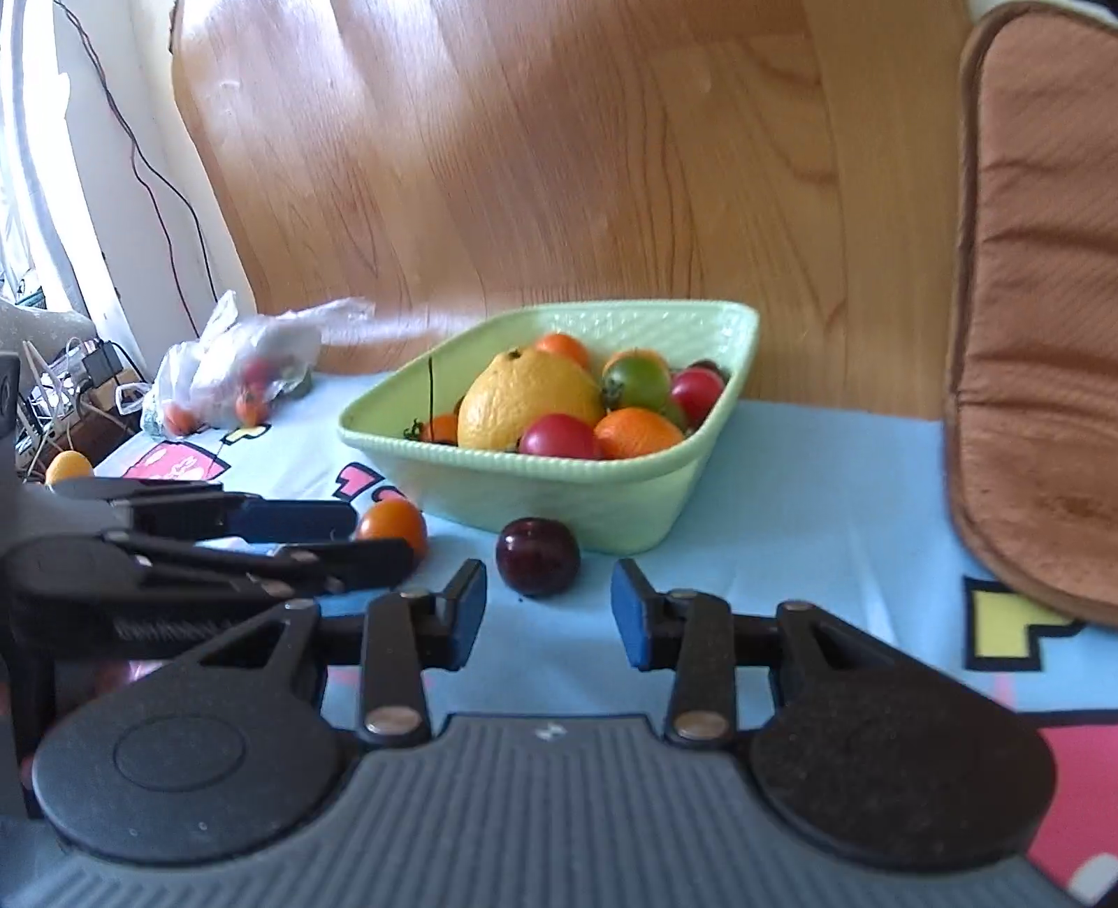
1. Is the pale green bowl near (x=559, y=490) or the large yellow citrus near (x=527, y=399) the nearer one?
The pale green bowl
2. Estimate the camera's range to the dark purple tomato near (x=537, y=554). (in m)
0.168 meters
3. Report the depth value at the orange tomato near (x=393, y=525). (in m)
0.193 meters
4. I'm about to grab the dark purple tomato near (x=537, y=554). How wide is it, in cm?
2.9 centimeters
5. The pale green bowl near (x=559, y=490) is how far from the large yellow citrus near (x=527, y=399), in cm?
4.6 centimeters
